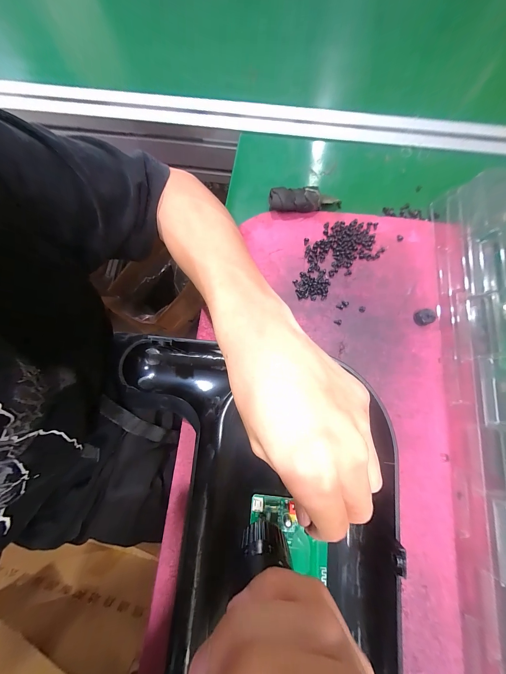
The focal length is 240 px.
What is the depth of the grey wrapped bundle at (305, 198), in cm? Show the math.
Endpoints: (268, 202), (341, 201)
Physical size: about 7.2 cm
Apparent size = sqrt((341 - 268)^2 + (202 - 201)^2) = 73 px
Distance = focal length * physical size / apparent size = 240 * 7.2 / 73 = 23.7 cm
